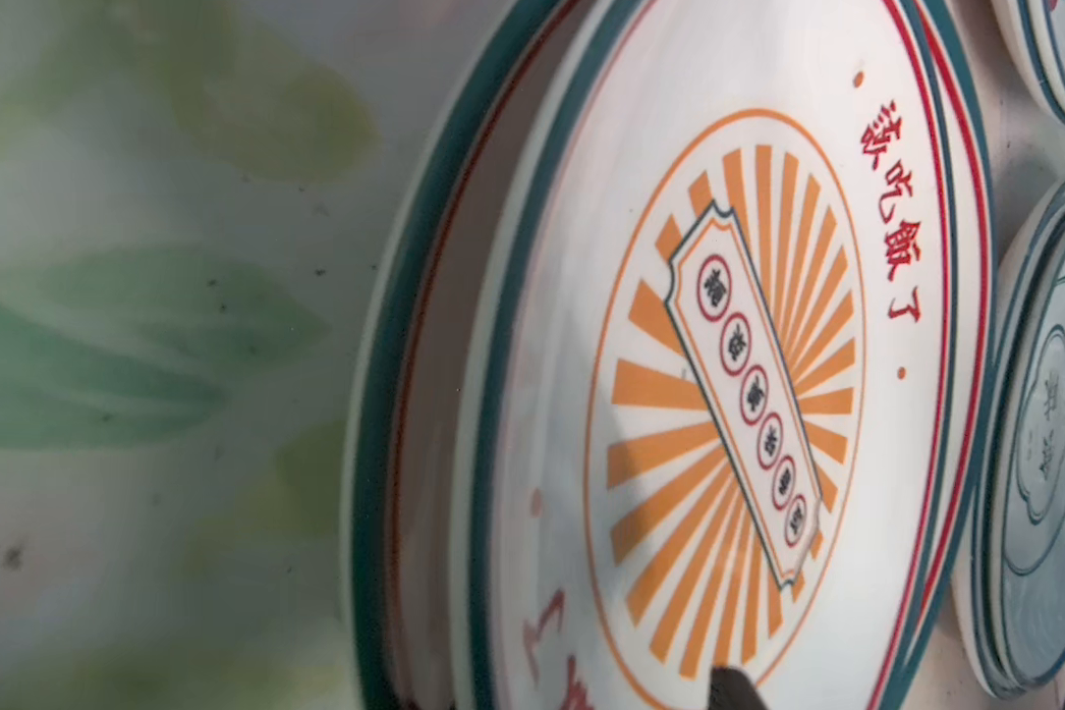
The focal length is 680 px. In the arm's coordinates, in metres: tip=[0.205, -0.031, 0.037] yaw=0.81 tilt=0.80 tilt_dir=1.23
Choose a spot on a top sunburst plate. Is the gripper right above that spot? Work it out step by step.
Top sunburst plate: pixel (716, 400)
Spot straight below the gripper: (551, 671)
Gap right in the picture: about 0.052 m
Gap up in the picture: about 0.025 m
Picture right, in the arm's axes = (cos(yaw), sin(yaw)) = (cos(0.81), sin(0.81)) = (0.689, 0.724)
Picture up, in the arm's axes = (-sin(yaw), cos(yaw)) = (-0.724, 0.689)
Move = gap right * picture right + gap up * picture up = 0.052 * (0.689, 0.724) + 0.025 * (-0.724, 0.689) = (0.018, 0.055) m
New position = tip + move = (0.205, -0.031) + (0.018, 0.055) = (0.223, 0.024) m
Distance to move = sqrt(0.018^2 + 0.055^2) = 0.058 m
Lined up (within 0.02 m)? 0.058 >= 0.02, so no
